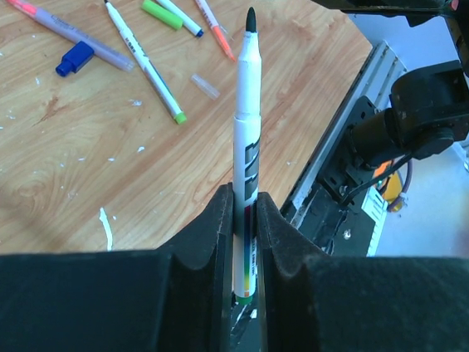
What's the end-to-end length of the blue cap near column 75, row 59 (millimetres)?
34 mm.
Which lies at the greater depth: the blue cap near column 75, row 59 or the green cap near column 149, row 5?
The green cap.
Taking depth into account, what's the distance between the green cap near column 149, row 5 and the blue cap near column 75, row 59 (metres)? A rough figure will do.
0.11 m.
